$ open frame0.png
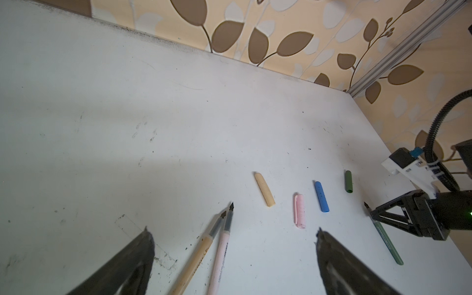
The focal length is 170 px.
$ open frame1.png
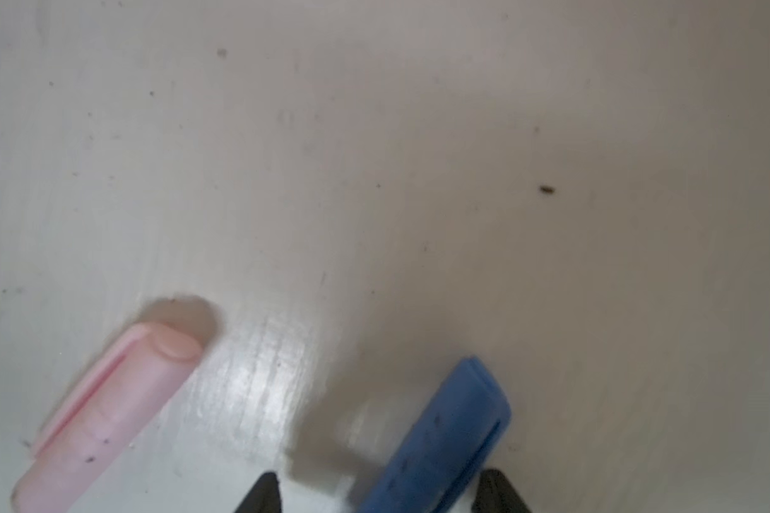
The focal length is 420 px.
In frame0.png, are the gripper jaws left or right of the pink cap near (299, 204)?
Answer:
left
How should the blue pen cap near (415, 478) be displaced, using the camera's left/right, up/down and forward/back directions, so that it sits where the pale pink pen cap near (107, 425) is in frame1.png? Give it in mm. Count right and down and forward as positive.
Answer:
(-68, -10, 2)
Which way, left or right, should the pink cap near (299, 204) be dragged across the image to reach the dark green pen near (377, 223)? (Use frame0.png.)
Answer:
right
